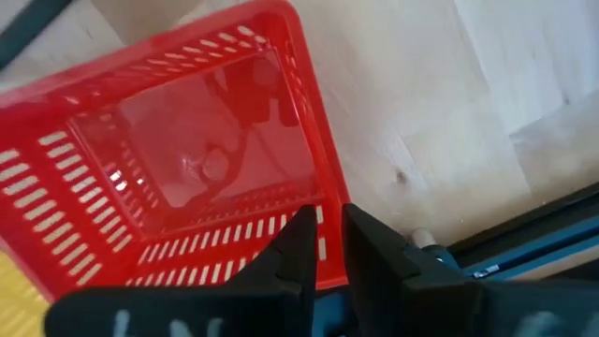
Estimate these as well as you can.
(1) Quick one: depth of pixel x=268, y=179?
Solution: 7.2 in.
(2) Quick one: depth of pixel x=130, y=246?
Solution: 7.6 in.
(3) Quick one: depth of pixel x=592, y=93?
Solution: 5.9 in.
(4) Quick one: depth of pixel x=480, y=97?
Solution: 6.1 in.
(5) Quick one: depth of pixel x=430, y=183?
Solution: 6.9 in.
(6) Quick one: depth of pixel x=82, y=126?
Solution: 6.8 in.
